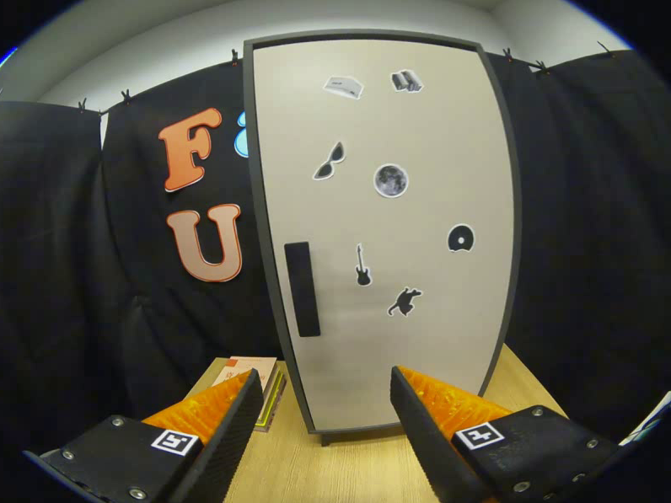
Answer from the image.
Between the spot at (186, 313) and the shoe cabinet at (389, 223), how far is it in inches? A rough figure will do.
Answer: From the shoe cabinet at (389, 223) to the spot at (186, 313) it is 38 in.
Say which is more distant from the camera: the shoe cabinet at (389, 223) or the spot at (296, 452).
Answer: Of the shoe cabinet at (389, 223) and the spot at (296, 452), the one with the larger depth is the spot at (296, 452).
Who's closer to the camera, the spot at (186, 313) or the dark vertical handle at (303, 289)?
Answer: Comparing the spot at (186, 313) and the dark vertical handle at (303, 289), the smaller distance from the camera belongs to the dark vertical handle at (303, 289).
